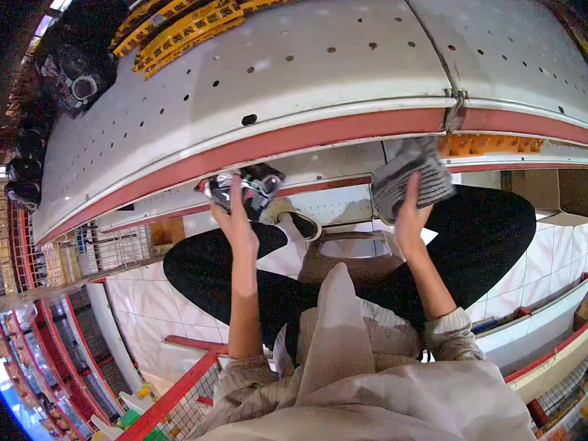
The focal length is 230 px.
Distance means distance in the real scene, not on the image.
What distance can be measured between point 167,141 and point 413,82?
15.7 centimetres

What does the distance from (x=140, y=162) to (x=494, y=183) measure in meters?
0.977

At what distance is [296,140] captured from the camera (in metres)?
0.131

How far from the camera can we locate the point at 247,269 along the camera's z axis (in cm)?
35.0

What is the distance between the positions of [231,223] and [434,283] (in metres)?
0.336

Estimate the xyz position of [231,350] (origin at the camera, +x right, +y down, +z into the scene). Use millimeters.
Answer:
(-112, 226, 336)

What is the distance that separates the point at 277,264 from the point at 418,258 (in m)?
0.782

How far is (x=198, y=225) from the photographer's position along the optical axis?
3.075ft

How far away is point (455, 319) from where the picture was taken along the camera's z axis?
285 millimetres

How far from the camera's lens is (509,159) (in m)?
0.280

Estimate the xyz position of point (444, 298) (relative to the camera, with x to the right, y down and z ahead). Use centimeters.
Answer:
(25.1, 13.0, 29.9)

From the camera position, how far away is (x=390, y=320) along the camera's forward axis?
0.365m

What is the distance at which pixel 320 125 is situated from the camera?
0.393 feet

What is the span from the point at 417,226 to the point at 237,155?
0.840 feet

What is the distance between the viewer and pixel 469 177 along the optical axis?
626mm

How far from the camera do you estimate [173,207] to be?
487mm

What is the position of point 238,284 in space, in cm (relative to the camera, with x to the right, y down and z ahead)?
(-9.2, 10.4, 35.1)
